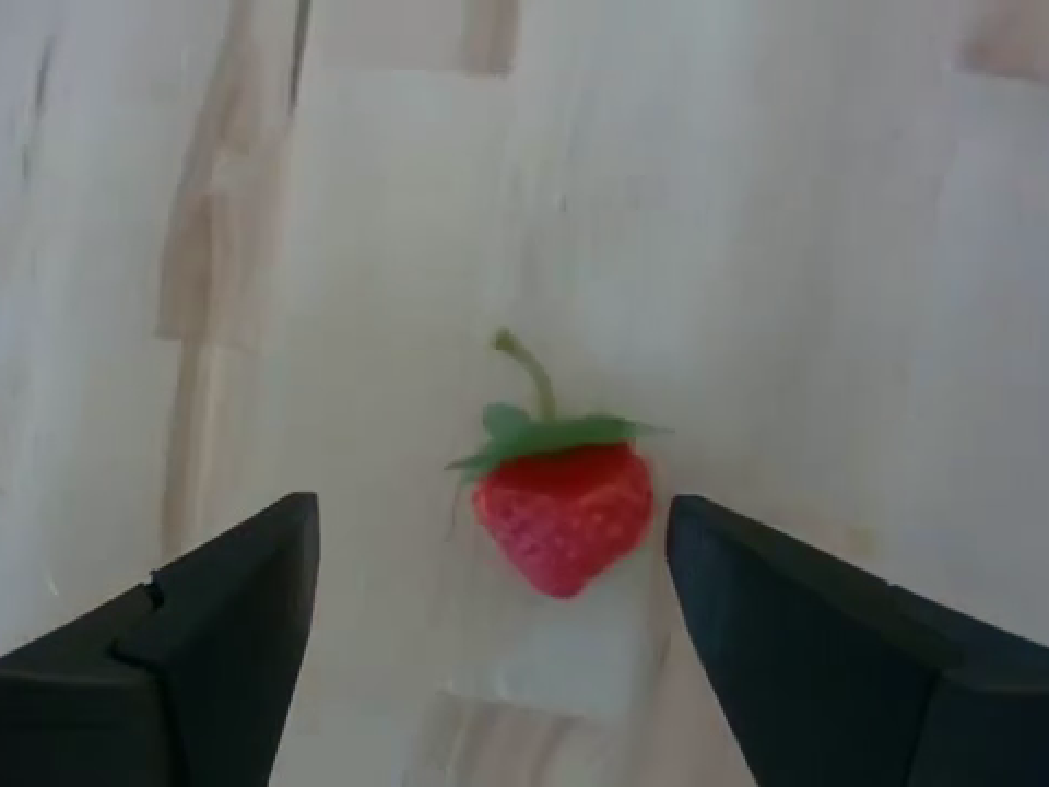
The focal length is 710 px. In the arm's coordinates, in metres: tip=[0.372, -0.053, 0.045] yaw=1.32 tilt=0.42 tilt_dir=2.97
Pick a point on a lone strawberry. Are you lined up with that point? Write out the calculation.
Lone strawberry: at (564, 508)
Where the gripper would land: (493, 517)
Gap right in the image ~ 0.012 m
Gap up in the image ~ 0.002 m
Image right, in the arm's axes = (cos(yaw), sin(yaw)) = (cos(1.32), sin(1.32)) = (0.248, 0.969)
Image up, in the arm's axes = (-sin(yaw), cos(yaw)) = (-0.969, 0.248)
Move = gap right * image right + gap up * image up = 0.012 * (0.248, 0.969) + 0.002 * (-0.969, 0.248) = (0.001, 0.012) m
Target = tip + move = (0.372, -0.053) + (0.001, 0.012) = (0.373, -0.041) m
Length of the move = sqrt(0.001**2 + 0.012**2) = 0.012 m
Lined up (within 0.02 m)? 0.012 < 0.02, so yes
